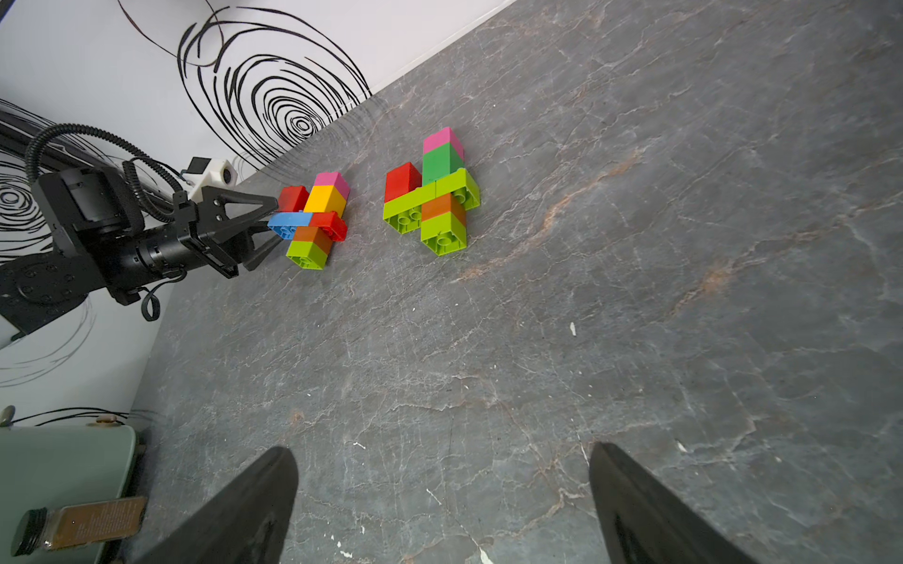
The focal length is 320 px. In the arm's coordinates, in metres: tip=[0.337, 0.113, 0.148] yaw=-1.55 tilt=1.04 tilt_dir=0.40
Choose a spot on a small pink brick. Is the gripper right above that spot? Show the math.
Small pink brick: at (327, 179)
Spot straight below the gripper: (558, 456)
Gap right in the image ≈ -0.237 m
Gap up in the image ≈ 0.294 m
Image right, in the arm's axes = (cos(yaw), sin(yaw)) = (cos(-1.55), sin(-1.55)) = (0.021, -1.000)
Image up, in the arm's axes = (-sin(yaw), cos(yaw)) = (1.000, 0.021)
Move = gap right × image right + gap up × image up = -0.237 × (0.021, -1.000) + 0.294 × (1.000, 0.021) = (0.289, 0.243) m
New position = tip + move = (0.337, 0.113) + (0.289, 0.243) = (0.626, 0.356) m
Distance to move = √(0.289² + 0.243²) = 0.378 m
Lined up (within 0.02 m)? 0.378 ≥ 0.02, so no
